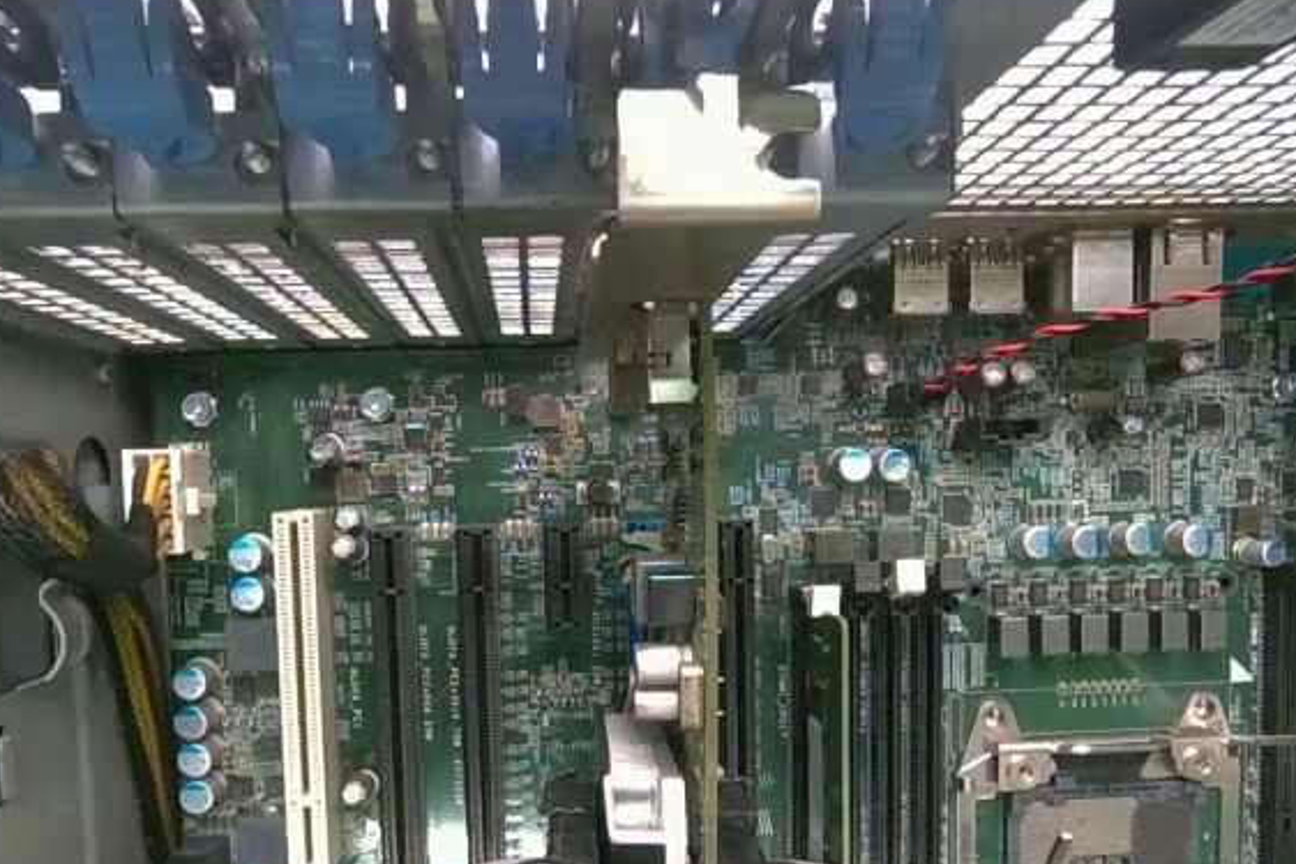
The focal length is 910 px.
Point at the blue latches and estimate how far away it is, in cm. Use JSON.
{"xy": [319, 65], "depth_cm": 9.4}
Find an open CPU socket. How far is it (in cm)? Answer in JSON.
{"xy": [1089, 846], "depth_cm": 23.0}
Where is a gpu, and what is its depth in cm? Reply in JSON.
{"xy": [644, 812], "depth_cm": 12.8}
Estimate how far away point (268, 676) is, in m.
0.218
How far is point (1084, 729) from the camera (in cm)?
23.1
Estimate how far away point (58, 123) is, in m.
0.103
